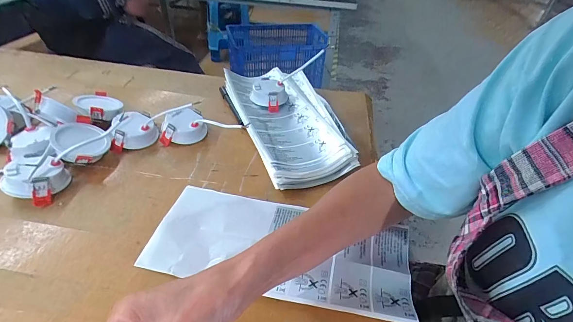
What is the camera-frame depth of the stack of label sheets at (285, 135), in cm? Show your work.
Edge pixels: (224, 69), (359, 165)
Actual size across the line of sight ≈ 29.8 cm
Size in the image = √((359 − 224)² + (165 − 69)²) = 166 px
Focal length ≈ 300 px
Depth = focal length × actual size / size in the image = 300 × 29.8 / 166 = 53.9 cm
